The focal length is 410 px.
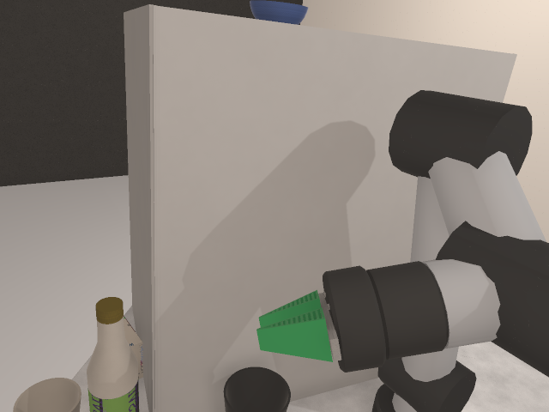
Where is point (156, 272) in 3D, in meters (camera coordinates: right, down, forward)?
(-0.139, 0.078, 0.480)

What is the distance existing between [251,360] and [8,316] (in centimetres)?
166.2

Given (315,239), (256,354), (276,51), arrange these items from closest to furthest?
(276,51) → (315,239) → (256,354)

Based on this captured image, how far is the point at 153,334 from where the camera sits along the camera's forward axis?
516 mm

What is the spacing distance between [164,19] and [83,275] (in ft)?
6.667

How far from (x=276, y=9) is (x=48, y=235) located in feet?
7.916

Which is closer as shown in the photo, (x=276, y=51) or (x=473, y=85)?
(x=276, y=51)

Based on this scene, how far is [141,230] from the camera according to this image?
0.560m

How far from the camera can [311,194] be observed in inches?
20.66

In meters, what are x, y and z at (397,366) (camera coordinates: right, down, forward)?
(0.179, 0.234, 0.595)

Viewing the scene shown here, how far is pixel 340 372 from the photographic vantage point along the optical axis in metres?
0.684

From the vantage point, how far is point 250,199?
49.2cm

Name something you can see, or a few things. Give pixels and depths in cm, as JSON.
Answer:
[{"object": "bowl", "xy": [278, 11], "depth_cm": 56.2}, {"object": "bottle", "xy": [112, 363], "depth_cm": 48.7}]

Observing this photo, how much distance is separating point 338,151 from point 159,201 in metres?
0.226

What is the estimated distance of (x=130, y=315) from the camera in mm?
821

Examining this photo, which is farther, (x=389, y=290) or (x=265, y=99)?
(x=265, y=99)

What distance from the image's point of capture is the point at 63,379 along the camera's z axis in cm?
55.0

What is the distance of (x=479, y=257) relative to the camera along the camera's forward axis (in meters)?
0.328
